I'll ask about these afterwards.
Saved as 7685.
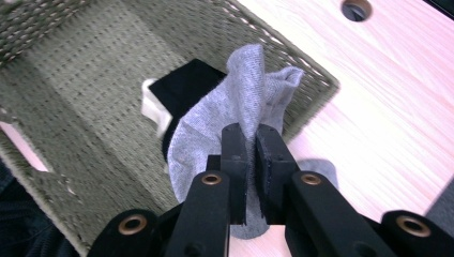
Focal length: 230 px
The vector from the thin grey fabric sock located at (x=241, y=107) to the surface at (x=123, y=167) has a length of 24.6 cm.
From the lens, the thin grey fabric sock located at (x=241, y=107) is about 12.2 cm away.
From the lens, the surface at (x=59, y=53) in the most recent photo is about 35.3 cm away.
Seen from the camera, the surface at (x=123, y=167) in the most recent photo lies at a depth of 31.0 cm.
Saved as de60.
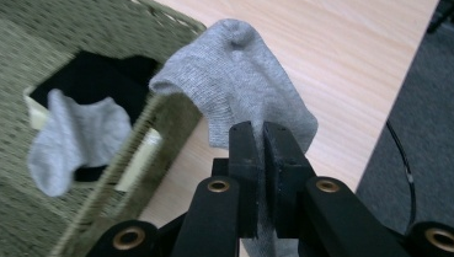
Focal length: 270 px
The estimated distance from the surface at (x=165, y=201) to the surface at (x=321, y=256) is 25.3 cm.
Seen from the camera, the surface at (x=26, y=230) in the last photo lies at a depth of 29.2 cm.
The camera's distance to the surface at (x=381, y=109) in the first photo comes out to 33.0 cm.
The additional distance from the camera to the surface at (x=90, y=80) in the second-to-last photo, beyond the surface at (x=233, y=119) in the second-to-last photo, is 19.6 cm.
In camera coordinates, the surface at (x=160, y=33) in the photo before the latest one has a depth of 35.9 cm.
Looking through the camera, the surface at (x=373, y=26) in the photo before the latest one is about 36.1 cm away.
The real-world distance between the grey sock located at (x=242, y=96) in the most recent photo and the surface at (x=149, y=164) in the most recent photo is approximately 14.3 cm.
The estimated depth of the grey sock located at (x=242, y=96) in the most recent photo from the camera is 12.8 cm.
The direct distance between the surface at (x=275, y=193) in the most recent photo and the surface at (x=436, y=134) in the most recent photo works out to 120.3 cm.
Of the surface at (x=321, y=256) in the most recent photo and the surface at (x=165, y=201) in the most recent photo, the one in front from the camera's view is the surface at (x=321, y=256) in the most recent photo.
